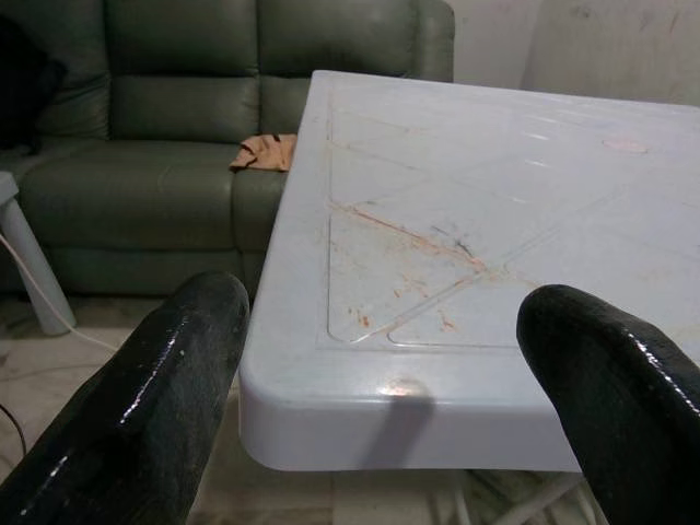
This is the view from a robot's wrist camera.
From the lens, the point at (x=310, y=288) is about 23.1 centimetres away.
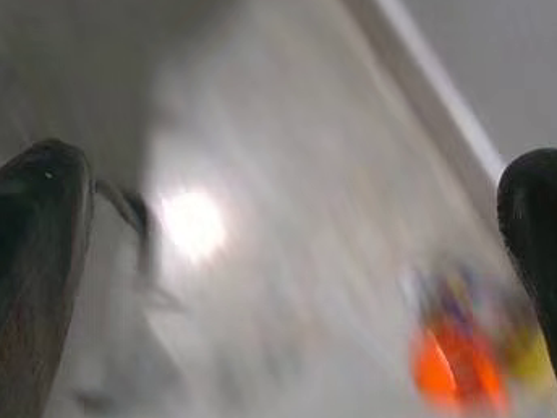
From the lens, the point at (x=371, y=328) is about 71.1 centimetres away.
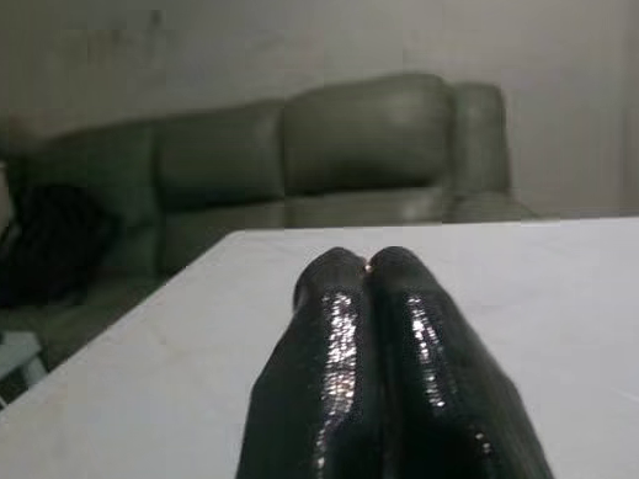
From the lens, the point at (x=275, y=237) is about 86.8 centimetres away.
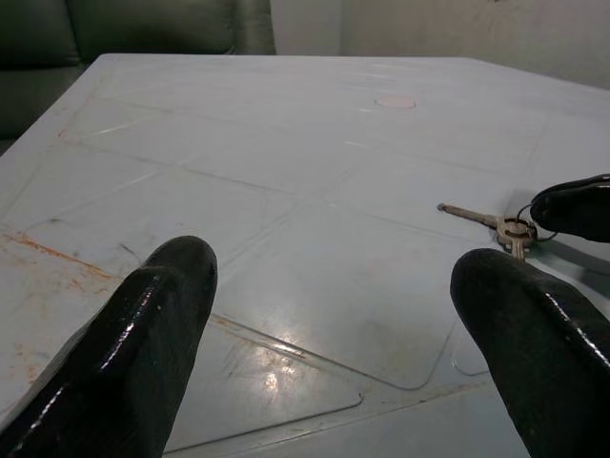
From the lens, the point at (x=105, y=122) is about 38.4 centimetres away.
